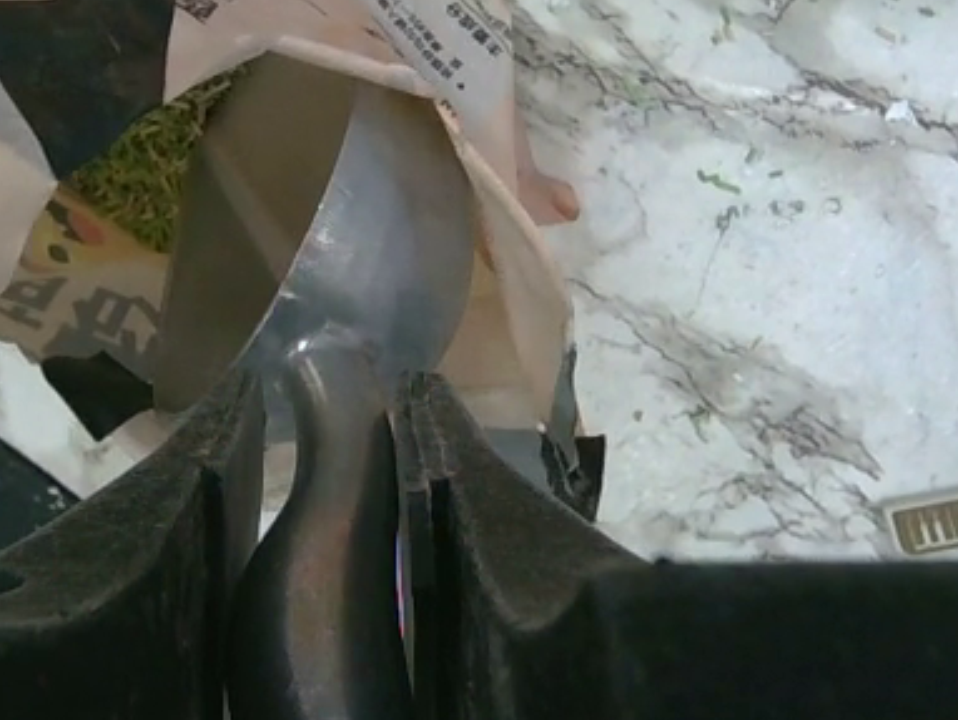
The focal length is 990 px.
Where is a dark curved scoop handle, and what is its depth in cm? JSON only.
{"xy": [319, 698], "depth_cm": 8.9}
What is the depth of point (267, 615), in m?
0.097
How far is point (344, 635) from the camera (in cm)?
9.5
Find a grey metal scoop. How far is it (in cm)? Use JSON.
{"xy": [319, 267], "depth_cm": 16.0}
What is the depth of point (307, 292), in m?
0.159
